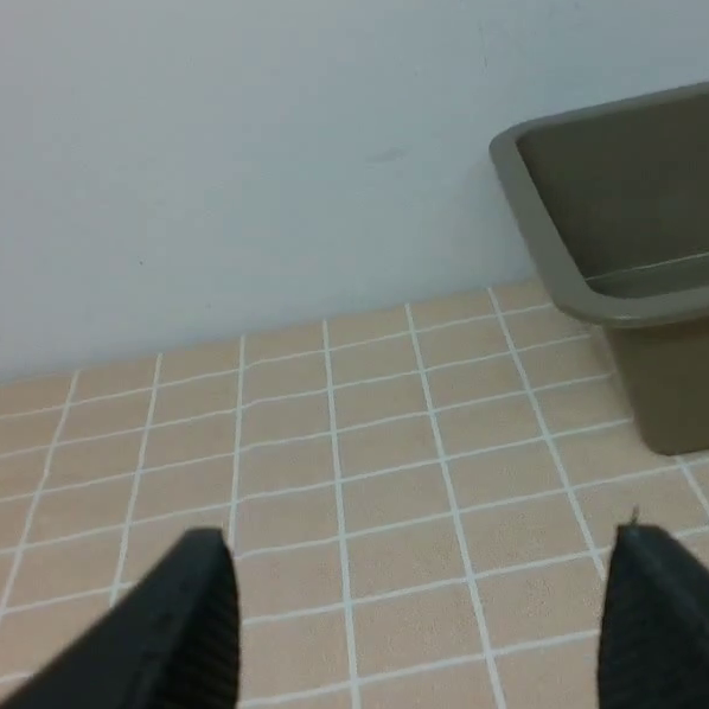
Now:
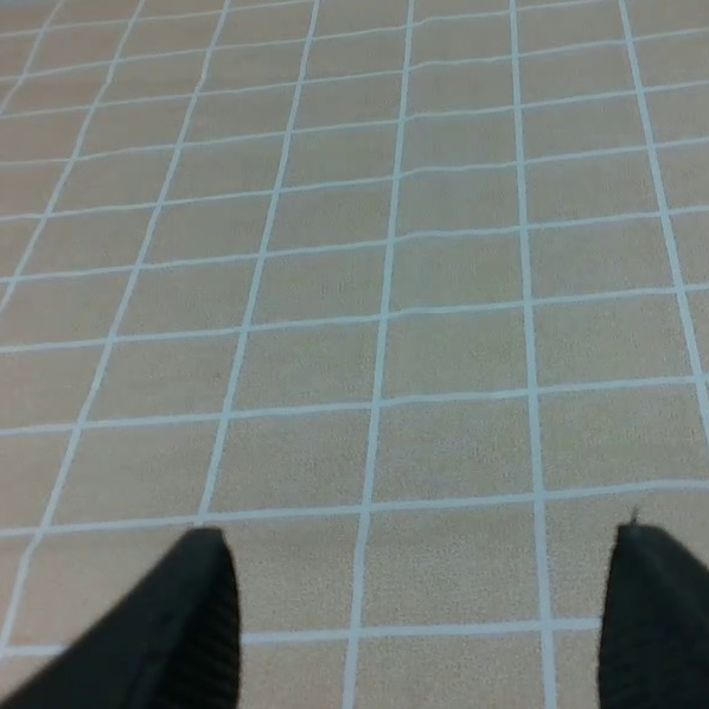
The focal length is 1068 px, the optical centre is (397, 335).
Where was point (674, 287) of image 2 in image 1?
[481, 656]
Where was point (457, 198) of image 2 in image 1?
[285, 580]
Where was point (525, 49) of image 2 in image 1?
[342, 425]
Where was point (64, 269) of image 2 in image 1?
out of view
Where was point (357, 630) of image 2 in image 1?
out of view
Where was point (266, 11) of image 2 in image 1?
[106, 402]
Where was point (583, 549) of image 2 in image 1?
out of view
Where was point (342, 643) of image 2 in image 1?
out of view
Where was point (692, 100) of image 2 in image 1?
[488, 466]
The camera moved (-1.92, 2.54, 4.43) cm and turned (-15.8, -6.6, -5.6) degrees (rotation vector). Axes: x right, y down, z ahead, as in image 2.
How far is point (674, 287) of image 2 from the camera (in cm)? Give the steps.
Same point in image 1: (481, 656)
Lens distortion: small
With the camera's turn undone = (481, 656) rotated by (15.8, 6.6, 5.6) degrees = (584, 367)
Disparity in x = 584 - 674 = -90 px
Pixels from centre = 584 - 397 = 187 px
Depth = (focal length · move right - pixels from centre · move ahead) / disparity = (1068 · (-1.92) - 187 · 4.43) / (-90) = (-2050.56 - 828.41) / (-90) = -2878.97 / (-90) = 32.0 cm
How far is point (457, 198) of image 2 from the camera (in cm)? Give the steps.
Same point in image 1: (285, 580)
Lens distortion: small
With the camera's turn undone = (285, 580) rotated by (15.8, 6.6, 5.6) degrees = (402, 275)
Disparity in y = 275 - 198 = 77 px
Pixels from centre = 275 - 335 = -60 px
Depth = (focal length · move down - pixels from centre · move ahead) / disparity = (1068 · 2.54 - (-60) · 4.43) / 77 = (2712.72 - (-265.8)) / 77 = 2978.52 / 77 = 38.7 cm
